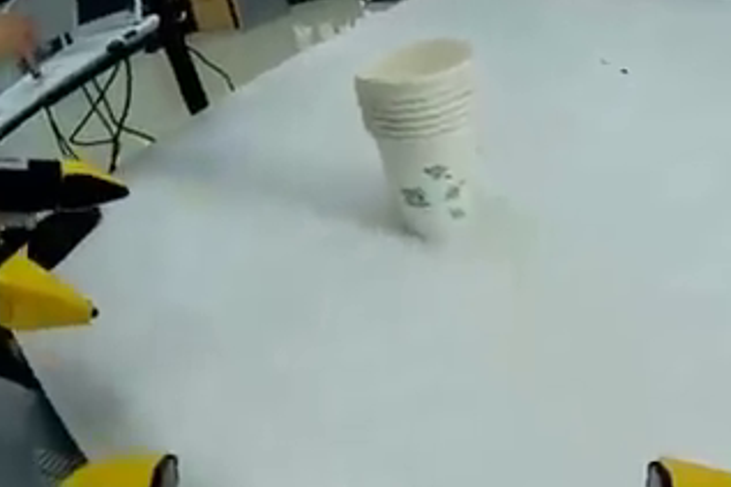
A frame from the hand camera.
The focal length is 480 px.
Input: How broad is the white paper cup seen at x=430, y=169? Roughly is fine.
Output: 0.06 meters
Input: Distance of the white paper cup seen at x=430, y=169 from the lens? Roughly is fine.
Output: 0.29 meters
